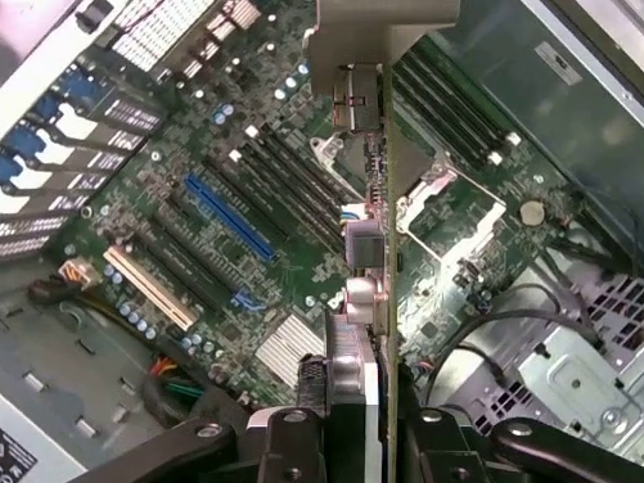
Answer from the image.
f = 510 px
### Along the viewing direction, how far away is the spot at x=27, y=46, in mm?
It's 399 millimeters away.

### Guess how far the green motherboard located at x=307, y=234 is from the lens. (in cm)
The green motherboard located at x=307, y=234 sits about 39.8 centimeters away.

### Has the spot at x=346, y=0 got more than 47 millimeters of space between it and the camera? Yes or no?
Yes.

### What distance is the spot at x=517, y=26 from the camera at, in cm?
Estimated at 27.0 centimeters.

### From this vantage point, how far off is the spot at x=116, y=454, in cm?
Close to 28.9 centimeters.

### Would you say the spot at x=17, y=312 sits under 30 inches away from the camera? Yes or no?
Yes.

